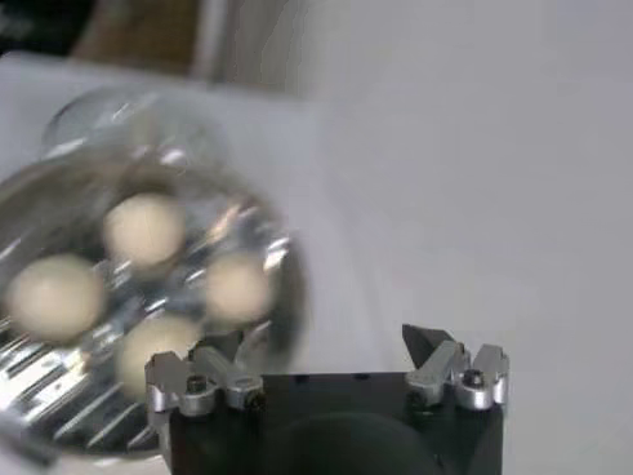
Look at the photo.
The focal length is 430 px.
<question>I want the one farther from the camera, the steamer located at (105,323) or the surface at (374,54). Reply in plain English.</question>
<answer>Depth comparison of the steamer located at (105,323) and the surface at (374,54): the farther is the surface at (374,54).</answer>
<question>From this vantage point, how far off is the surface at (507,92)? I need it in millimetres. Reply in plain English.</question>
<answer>Along the camera's viewing axis, the surface at (507,92) is 472 millimetres out.</answer>
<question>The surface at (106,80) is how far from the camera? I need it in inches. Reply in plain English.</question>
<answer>From the lens, the surface at (106,80) is about 32.0 inches away.</answer>
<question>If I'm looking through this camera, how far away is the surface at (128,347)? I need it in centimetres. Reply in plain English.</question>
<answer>The z-distance from the camera to the surface at (128,347) is 36.9 centimetres.</answer>
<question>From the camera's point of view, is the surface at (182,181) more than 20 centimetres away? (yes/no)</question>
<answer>Yes.</answer>
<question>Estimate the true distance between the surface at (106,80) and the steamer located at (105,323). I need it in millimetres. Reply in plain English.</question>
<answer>The 3D distance between the surface at (106,80) and the steamer located at (105,323) comes to 599 millimetres.</answer>
